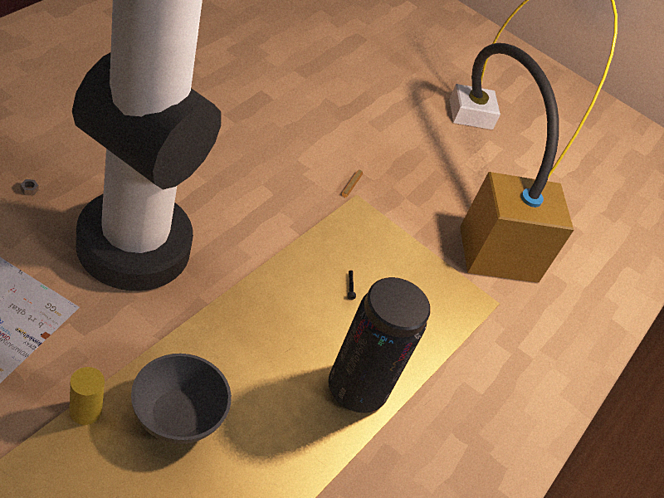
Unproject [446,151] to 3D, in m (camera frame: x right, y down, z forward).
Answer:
(0.153, -0.130, 1.167)

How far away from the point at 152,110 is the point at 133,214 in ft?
0.44

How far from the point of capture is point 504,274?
1.03 meters

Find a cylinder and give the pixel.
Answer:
[86,395]

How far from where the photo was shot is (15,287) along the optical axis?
0.87m

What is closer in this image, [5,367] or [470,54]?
[5,367]

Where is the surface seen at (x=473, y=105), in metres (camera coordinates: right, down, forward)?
(0.193, -0.195, 1.193)

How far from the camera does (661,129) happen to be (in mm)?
1322

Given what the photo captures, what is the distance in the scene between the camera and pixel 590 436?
6.593ft

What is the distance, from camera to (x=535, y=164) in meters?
1.19

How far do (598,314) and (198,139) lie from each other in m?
0.53

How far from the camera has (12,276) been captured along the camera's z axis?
2.872 feet

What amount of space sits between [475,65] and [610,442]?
119.7 centimetres

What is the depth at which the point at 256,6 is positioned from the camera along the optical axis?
127.8 cm

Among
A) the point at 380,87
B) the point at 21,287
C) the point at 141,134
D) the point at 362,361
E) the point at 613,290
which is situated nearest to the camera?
the point at 141,134

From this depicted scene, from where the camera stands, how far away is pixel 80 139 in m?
1.02

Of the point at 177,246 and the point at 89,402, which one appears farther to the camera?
the point at 177,246

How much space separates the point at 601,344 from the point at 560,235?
0.14 metres
